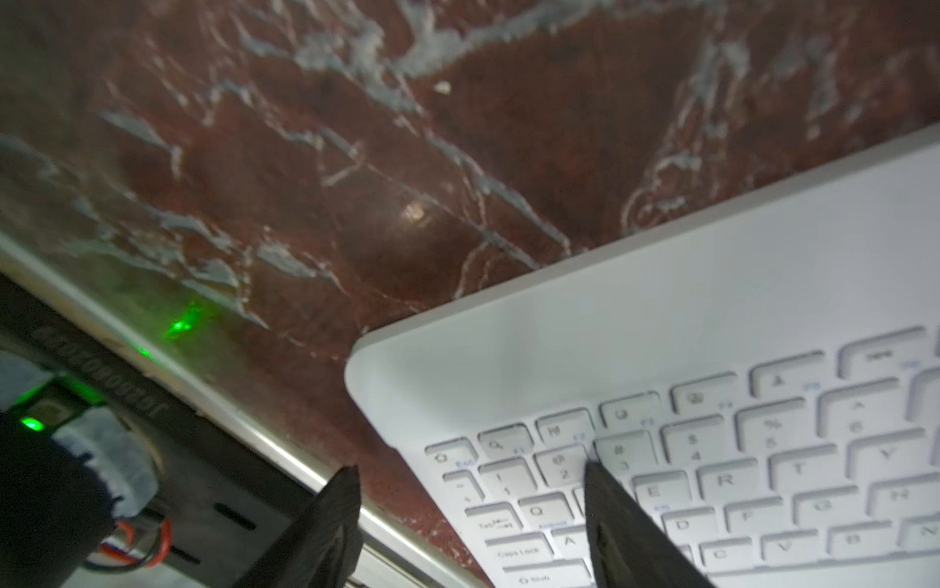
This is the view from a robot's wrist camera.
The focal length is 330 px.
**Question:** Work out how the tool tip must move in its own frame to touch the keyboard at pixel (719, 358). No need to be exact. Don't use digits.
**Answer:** Right five centimetres, up four centimetres and back zero centimetres.

